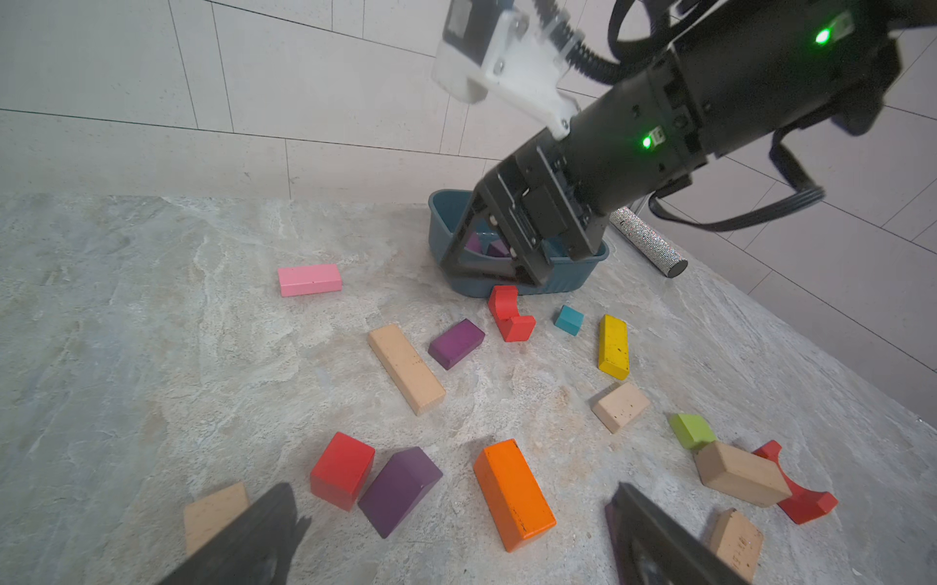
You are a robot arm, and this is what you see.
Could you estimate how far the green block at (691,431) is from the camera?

31.6cm

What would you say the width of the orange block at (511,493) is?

3.8cm

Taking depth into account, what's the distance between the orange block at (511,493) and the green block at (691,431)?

21.0cm

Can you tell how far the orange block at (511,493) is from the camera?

22.4cm

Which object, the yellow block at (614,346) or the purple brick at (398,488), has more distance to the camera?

the yellow block

